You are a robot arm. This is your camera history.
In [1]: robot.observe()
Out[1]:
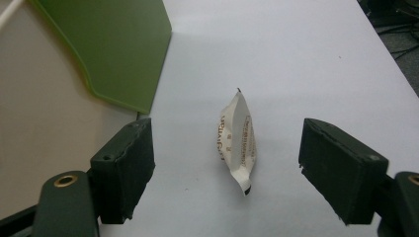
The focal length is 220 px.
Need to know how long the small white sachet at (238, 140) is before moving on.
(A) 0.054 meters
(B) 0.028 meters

A

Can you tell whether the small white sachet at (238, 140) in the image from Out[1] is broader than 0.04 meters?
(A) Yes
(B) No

B

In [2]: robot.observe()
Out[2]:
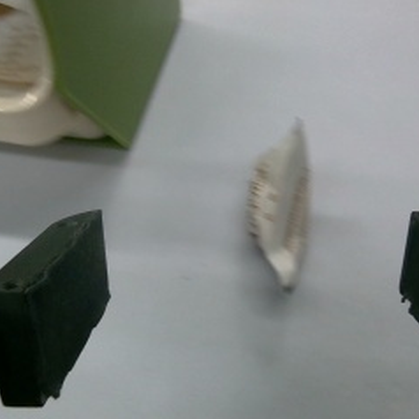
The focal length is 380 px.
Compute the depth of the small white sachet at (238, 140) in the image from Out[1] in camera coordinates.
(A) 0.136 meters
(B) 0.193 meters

A

